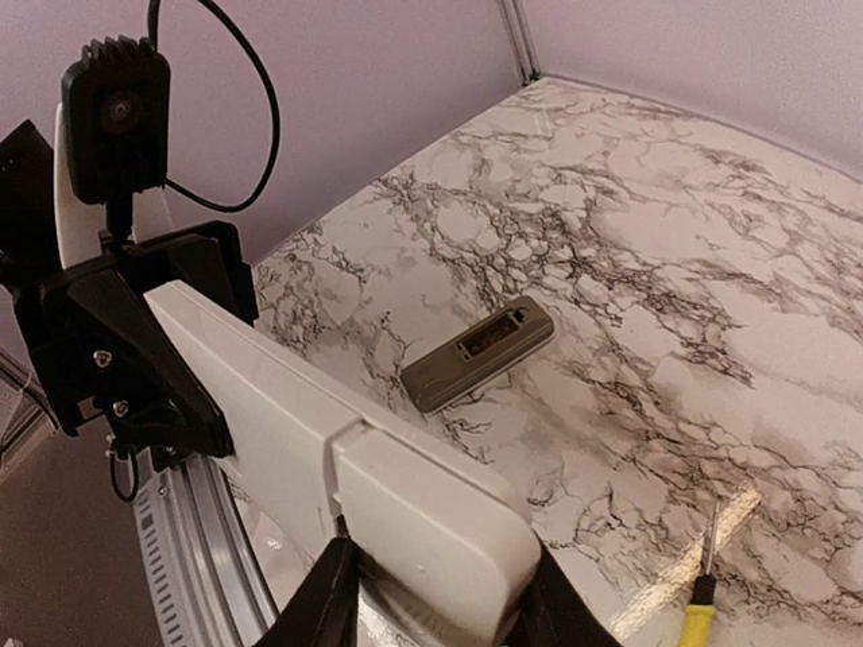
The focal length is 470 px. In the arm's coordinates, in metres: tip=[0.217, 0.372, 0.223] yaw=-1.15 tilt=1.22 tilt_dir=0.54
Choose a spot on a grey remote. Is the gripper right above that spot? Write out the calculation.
Grey remote: at (480, 352)
Spot straight below the gripper: (431, 552)
Gap right in the picture ≈ -0.017 m (measured parallel to the ground, though from here the point appears right of the landing spot)
Gap up in the picture ≈ 0.205 m
Picture right, in the arm's axes = (cos(yaw), sin(yaw)) = (cos(-1.15), sin(-1.15)) = (0.408, -0.913)
Picture up, in the arm's axes = (-sin(yaw), cos(yaw)) = (0.913, 0.408)
Move = gap right * picture right + gap up * picture up = -0.017 * (0.408, -0.913) + 0.205 * (0.913, 0.408) = (0.180, 0.099) m
Goal = tip + move = (0.217, 0.372) + (0.180, 0.099) = (0.397, 0.471) m
Length of the move = sqrt(0.180^2 + 0.099^2) = 0.205 m
Lined up (within 0.02 m)? 0.205 >= 0.02, so no
